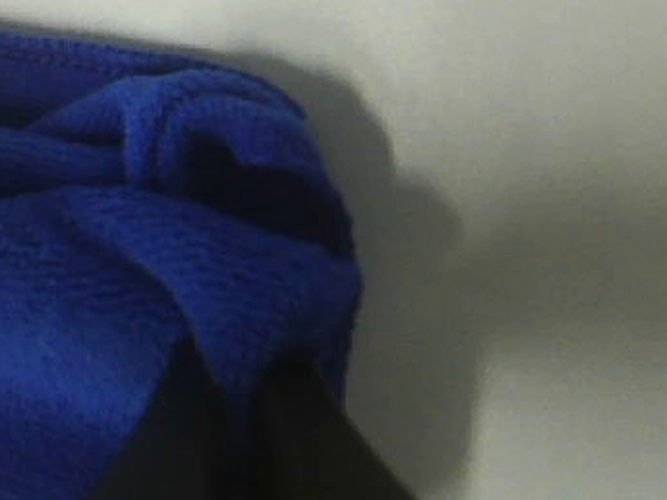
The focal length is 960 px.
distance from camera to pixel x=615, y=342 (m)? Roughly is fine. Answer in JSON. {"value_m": 0.13}
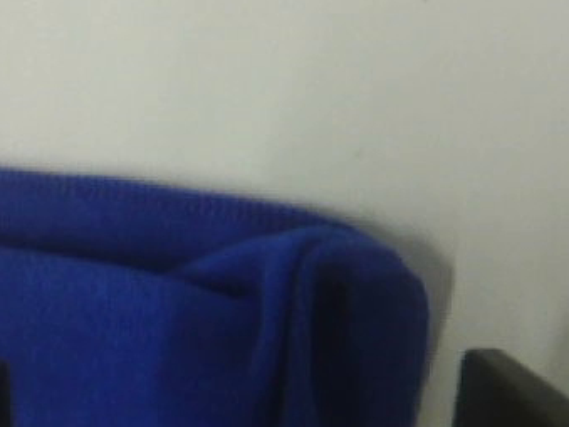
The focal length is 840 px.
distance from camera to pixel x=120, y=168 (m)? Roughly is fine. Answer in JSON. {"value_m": 0.19}
